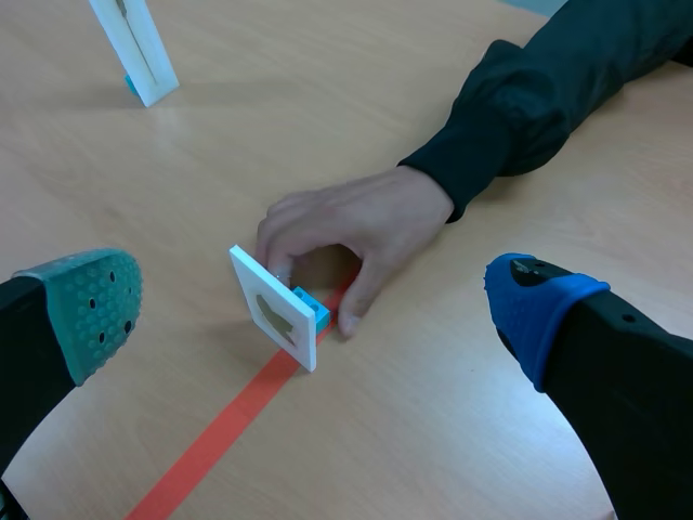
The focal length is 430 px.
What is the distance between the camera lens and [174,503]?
261 millimetres

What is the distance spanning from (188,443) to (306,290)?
0.440 feet

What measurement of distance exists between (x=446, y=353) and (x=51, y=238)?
348 mm

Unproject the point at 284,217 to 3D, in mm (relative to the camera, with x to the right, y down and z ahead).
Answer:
(-49, -29, 305)

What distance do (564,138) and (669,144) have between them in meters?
0.164

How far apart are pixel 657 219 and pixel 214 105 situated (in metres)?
0.440

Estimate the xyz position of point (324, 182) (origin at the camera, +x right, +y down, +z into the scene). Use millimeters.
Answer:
(-27, -69, 392)

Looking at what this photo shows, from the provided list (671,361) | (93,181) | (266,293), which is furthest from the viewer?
(93,181)

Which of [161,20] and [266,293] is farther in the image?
[161,20]

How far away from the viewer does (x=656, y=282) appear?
1.093ft

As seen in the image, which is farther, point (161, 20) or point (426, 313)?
point (161, 20)

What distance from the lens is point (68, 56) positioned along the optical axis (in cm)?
50.1

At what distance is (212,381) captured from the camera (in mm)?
300

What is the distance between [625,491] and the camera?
0.070 metres

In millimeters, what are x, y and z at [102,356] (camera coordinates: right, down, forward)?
(-58, 23, 97)

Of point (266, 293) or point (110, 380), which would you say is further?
point (110, 380)

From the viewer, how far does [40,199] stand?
388 millimetres

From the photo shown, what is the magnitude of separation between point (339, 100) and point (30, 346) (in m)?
0.417

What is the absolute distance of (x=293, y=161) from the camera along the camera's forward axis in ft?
1.330

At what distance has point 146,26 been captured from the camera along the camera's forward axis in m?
0.396

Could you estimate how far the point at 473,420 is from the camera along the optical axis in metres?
0.284

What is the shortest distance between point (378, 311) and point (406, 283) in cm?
3.3

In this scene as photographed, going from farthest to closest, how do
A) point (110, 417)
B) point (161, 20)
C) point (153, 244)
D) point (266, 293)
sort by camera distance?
point (161, 20) > point (153, 244) > point (110, 417) > point (266, 293)
